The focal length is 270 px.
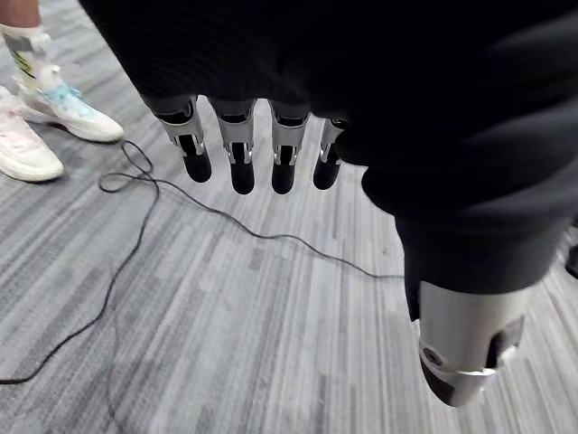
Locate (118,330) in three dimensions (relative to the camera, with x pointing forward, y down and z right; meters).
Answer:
(0.521, 0.200, -0.338)

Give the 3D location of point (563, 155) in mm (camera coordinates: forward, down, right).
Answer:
(38, -10, 37)

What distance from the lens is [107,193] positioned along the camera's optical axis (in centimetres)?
70.7

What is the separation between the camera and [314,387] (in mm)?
559

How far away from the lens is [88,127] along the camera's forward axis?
2.599ft

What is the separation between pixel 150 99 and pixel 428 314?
10.0cm

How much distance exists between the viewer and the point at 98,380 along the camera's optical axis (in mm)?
465

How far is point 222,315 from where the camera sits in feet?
1.962

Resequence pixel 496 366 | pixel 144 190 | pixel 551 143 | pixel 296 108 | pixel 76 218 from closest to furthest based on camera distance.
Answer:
pixel 551 143 < pixel 496 366 < pixel 296 108 < pixel 76 218 < pixel 144 190

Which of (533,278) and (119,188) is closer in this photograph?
(533,278)

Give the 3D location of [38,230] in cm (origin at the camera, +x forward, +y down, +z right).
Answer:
(58.9, 1.0, -55.8)

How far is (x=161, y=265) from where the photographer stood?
62.6cm

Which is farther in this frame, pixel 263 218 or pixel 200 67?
pixel 263 218

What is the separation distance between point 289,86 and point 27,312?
0.676 meters

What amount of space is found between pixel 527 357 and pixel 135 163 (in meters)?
1.284

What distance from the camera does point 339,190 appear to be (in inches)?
40.68

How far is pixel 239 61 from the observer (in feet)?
0.203

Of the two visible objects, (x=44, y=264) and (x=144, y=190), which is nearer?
(x=44, y=264)

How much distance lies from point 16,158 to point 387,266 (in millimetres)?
1017

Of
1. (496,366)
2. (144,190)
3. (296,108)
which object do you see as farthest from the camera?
(144,190)

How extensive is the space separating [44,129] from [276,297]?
0.818 metres

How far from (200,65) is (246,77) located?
11mm

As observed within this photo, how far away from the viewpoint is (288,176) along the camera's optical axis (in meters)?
0.179
